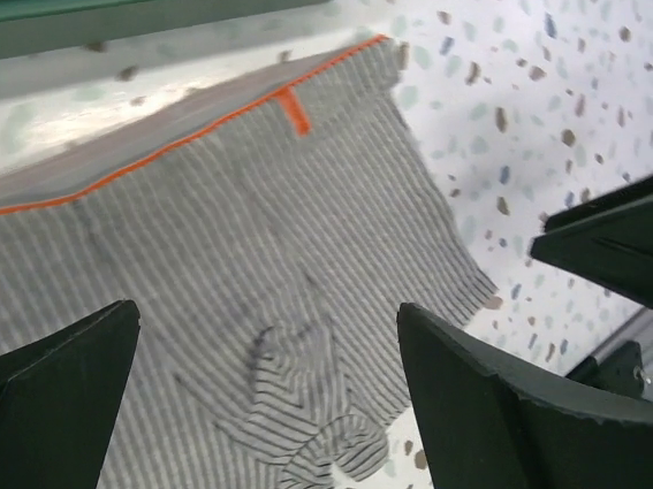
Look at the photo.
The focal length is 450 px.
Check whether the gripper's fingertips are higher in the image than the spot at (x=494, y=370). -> yes
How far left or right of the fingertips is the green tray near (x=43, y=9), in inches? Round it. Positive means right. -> -3
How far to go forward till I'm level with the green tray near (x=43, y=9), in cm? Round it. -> 7
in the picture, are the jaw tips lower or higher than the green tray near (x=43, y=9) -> lower
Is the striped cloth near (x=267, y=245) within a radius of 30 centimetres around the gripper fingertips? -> yes
